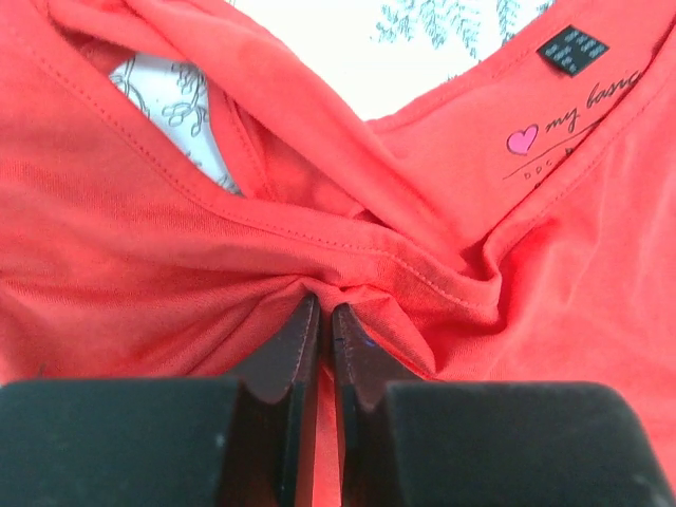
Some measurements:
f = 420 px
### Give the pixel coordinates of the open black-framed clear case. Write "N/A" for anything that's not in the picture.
N/A

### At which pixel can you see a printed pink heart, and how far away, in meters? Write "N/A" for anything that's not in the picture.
523,138, 0.147 metres

